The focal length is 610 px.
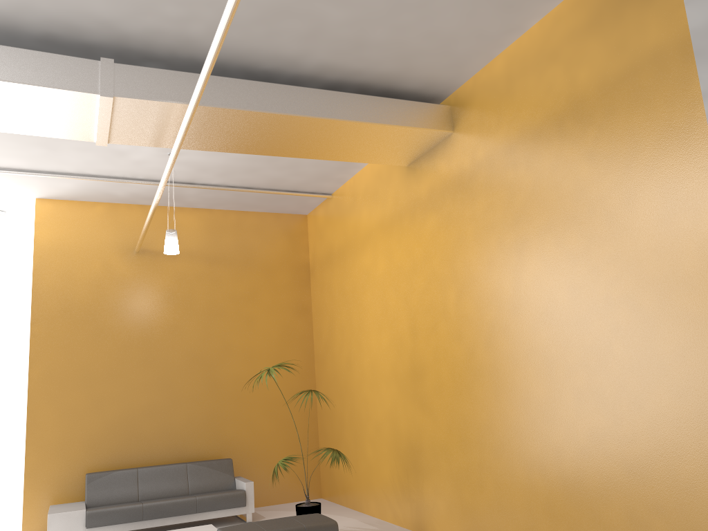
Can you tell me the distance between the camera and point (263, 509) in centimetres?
877

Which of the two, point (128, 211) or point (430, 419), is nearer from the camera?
point (430, 419)

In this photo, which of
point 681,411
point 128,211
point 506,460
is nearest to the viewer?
point 681,411

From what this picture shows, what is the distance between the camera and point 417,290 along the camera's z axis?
22.5 feet

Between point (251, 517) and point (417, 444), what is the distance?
264cm

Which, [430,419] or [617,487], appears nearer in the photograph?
[617,487]

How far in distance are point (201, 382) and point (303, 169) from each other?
347 cm

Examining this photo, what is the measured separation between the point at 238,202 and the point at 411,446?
180 inches

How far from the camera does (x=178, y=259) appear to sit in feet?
30.3

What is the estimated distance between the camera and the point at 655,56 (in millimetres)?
4079

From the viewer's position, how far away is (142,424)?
28.0 ft

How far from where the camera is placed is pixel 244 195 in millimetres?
9056

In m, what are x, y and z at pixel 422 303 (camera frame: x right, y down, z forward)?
(0.76, 0.42, 6.75)

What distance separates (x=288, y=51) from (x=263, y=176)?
314 centimetres

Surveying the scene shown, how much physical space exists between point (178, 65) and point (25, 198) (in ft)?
14.6

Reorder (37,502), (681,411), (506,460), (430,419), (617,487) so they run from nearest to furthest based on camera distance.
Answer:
1. (681,411)
2. (617,487)
3. (506,460)
4. (430,419)
5. (37,502)

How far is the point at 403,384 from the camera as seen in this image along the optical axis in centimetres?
711

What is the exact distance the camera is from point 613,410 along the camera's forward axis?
14.2 feet

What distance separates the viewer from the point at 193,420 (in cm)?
883

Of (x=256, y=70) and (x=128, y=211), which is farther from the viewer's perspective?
(x=128, y=211)

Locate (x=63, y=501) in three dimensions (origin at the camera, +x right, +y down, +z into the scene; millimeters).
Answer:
(-3770, 3069, 7970)

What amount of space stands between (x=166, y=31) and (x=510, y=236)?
3.35 metres

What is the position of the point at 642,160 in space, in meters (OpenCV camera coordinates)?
(1.96, -0.71, 4.16)
